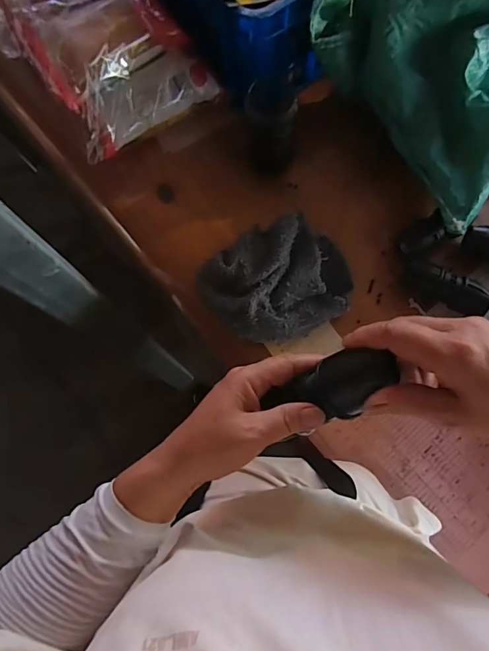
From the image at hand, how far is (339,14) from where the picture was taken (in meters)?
0.565

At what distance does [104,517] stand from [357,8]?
643 mm

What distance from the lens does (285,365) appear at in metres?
0.315

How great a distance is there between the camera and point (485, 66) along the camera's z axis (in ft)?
1.796

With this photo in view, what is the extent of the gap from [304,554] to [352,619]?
0.059m

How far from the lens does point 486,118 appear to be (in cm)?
52.4

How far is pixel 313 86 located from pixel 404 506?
61.3 centimetres

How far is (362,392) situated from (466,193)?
382 millimetres

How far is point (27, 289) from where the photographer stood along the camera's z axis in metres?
0.494

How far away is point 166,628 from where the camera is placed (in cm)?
22.5

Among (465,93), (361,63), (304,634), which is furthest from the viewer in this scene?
(361,63)

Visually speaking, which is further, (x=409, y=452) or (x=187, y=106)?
(x=187, y=106)

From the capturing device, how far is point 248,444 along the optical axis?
0.295m

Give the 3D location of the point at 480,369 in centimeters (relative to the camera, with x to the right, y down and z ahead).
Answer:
(13.1, 2.5, 22.8)

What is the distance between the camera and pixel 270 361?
12.46 inches

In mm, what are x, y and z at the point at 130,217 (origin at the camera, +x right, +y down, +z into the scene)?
(-161, -154, 633)

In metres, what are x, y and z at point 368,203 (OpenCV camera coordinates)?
(0.186, -0.180, 0.631)

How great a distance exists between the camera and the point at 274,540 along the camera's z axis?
0.306 meters

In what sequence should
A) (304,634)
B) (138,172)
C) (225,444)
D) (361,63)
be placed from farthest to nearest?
(138,172) > (361,63) > (225,444) > (304,634)

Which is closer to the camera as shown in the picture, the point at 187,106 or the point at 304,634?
the point at 304,634

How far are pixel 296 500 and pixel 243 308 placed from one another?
272 mm

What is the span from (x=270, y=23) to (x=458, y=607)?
618 mm

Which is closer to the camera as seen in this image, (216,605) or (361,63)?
(216,605)
